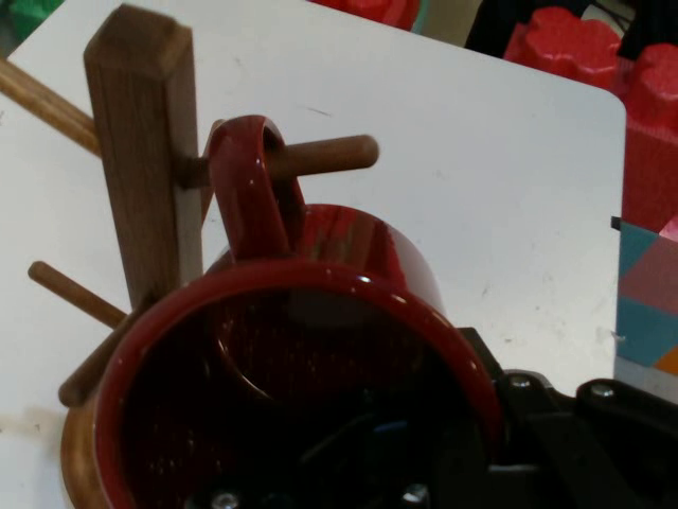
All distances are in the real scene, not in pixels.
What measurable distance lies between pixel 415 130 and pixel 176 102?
0.466 m

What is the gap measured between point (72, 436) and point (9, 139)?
0.282 metres

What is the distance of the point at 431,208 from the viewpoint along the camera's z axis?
563mm

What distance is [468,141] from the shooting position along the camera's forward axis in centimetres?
61.7

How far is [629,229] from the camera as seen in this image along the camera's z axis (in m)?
0.912

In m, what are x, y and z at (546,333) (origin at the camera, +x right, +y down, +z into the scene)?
(0.161, 0.062, 0.504)

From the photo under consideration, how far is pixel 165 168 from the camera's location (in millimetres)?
186

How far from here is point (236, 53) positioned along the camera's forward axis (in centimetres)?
64.7

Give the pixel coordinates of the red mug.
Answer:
(318,360)

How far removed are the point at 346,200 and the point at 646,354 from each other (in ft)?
2.651

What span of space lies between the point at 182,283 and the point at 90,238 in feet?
0.983

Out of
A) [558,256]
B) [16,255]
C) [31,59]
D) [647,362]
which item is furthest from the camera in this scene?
[647,362]

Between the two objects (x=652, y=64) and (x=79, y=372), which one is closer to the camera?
(x=79, y=372)

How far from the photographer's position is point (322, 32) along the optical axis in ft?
2.240

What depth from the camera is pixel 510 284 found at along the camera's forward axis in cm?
52.6

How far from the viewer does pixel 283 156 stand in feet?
0.580

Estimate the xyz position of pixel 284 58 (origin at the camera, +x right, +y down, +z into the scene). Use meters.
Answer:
(-0.056, -0.198, 0.652)

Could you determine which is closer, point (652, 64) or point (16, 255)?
point (16, 255)
